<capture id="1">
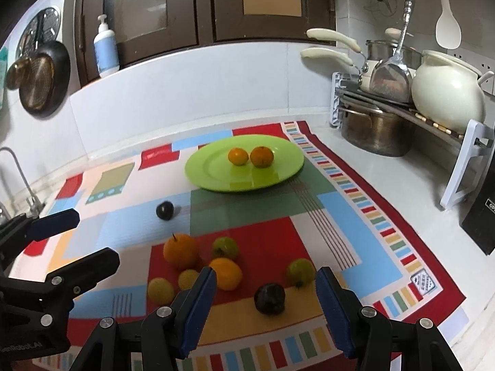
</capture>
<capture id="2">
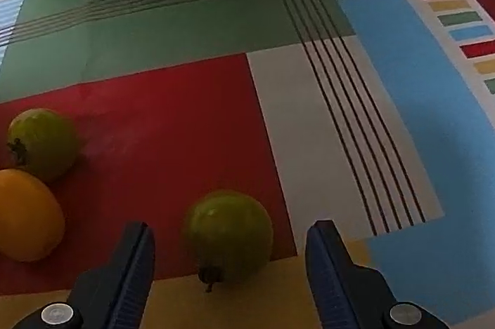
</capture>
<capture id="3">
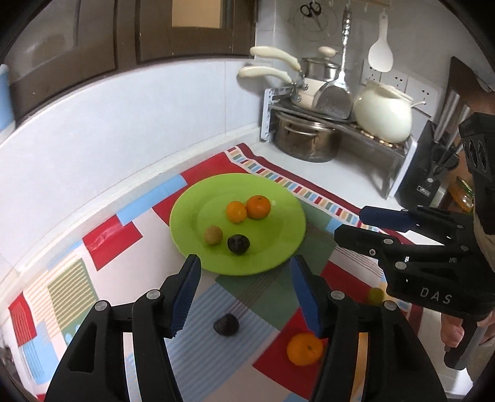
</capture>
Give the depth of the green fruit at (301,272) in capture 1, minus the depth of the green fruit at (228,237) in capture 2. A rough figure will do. 3 inches
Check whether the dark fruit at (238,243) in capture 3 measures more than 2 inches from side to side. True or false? false
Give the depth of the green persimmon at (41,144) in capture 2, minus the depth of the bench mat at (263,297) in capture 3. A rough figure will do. -3 inches
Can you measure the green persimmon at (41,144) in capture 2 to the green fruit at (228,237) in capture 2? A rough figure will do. approximately 3 inches
